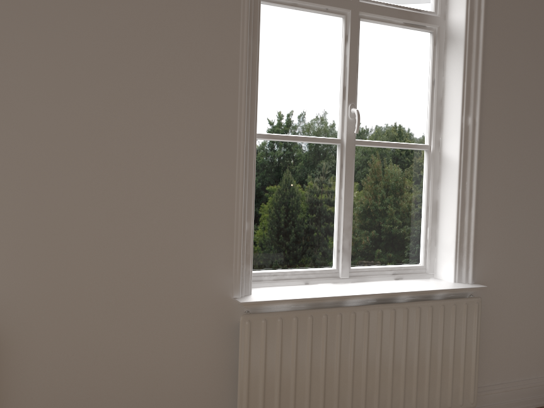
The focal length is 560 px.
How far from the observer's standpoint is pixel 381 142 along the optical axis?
2.68 metres

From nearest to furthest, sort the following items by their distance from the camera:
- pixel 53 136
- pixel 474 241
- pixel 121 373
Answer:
1. pixel 53 136
2. pixel 121 373
3. pixel 474 241

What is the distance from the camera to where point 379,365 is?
242 cm

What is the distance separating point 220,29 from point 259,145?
538 mm

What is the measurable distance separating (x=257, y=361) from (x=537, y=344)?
162 cm

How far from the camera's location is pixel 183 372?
7.04ft

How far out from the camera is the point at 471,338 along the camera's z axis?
2629 mm

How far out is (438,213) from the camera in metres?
2.82

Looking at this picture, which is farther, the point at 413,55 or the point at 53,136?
the point at 413,55

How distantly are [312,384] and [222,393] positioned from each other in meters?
0.37

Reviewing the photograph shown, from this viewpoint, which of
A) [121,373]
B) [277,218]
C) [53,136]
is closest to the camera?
[53,136]

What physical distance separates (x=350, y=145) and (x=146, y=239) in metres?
1.07

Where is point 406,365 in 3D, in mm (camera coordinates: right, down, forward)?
(598, 715, 2483)

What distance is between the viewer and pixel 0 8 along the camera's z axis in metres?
1.83

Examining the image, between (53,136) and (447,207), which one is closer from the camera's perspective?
(53,136)

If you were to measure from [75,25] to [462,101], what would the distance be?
1.76 meters

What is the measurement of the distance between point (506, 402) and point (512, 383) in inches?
4.0

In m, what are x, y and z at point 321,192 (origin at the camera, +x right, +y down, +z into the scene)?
(0.23, -0.05, 2.59)

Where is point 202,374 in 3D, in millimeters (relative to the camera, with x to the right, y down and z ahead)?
(-272, 661, 2177)

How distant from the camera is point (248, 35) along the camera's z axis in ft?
7.11

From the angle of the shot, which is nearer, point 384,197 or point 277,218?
point 277,218

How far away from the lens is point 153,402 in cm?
211

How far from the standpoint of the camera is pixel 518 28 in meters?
2.75
